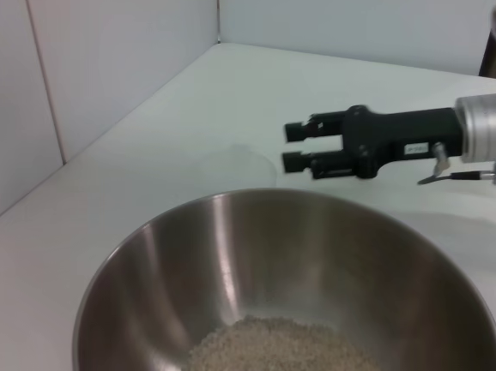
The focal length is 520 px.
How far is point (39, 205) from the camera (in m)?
0.506
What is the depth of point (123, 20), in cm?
59.6
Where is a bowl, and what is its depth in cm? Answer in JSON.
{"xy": [305, 257], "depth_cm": 37.7}
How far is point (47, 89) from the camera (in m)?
0.509
